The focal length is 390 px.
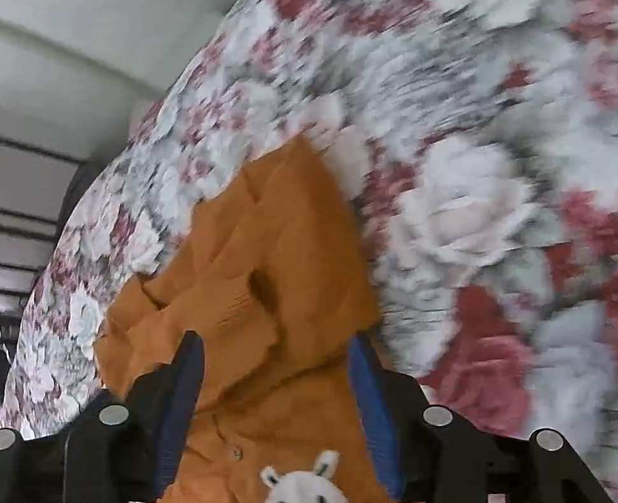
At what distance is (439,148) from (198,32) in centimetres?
63.0

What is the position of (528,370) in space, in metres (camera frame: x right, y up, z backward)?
(0.099, -0.053, -0.150)

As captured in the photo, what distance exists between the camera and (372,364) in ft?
0.329

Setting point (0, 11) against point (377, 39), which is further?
point (0, 11)

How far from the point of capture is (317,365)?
0.225 m

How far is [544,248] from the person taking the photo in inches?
6.13

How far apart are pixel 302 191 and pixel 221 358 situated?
0.447ft

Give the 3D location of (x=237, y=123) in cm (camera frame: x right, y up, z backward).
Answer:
(-5.4, 9.8, -28.5)

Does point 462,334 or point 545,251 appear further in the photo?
point 462,334

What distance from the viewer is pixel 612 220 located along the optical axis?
13.2cm

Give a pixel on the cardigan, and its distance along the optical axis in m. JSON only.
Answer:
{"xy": [275, 318], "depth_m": 0.249}

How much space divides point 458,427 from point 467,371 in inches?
4.33

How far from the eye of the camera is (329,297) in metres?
0.223

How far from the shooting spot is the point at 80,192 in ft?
2.637

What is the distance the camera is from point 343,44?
9.29 inches

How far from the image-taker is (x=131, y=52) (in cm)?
64.5

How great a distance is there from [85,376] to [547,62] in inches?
22.87
